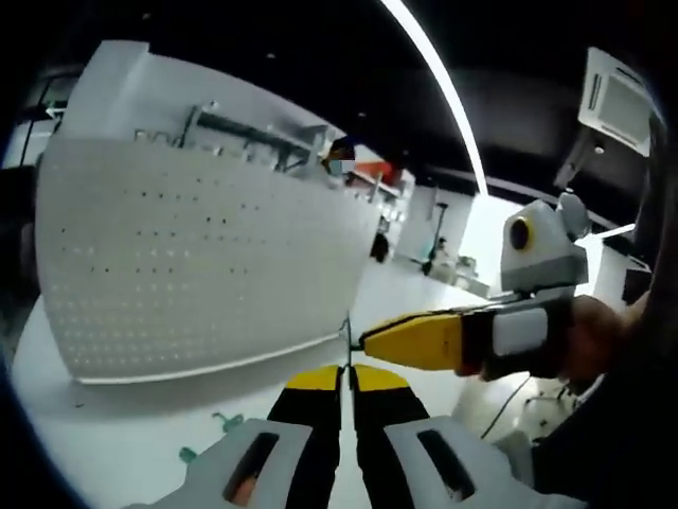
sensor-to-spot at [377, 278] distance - 4.7 feet
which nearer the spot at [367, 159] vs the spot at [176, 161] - the spot at [176, 161]
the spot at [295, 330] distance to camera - 1.6 feet
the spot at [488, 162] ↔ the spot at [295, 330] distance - 14.8 feet
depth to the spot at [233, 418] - 0.8 feet
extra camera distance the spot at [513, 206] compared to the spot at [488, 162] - 3.0 feet
